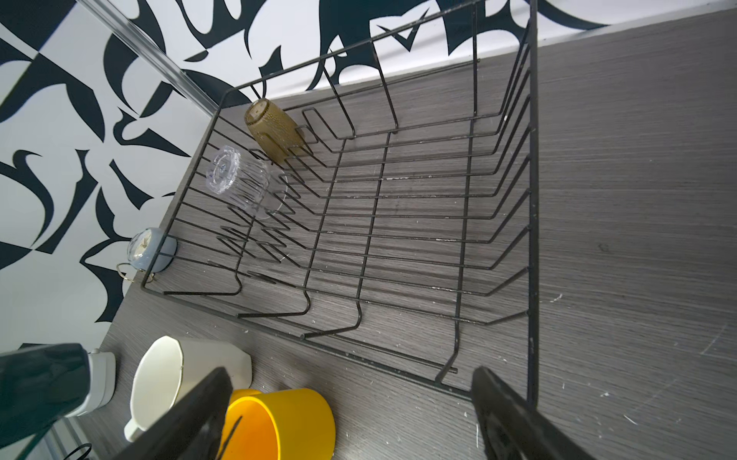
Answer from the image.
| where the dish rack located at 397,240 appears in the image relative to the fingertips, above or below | above |
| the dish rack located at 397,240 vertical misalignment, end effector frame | 7 cm down |
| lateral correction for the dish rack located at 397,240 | 6 cm to the right |
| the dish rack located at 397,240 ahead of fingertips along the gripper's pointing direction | 23 cm |
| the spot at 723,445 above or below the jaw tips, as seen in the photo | below |
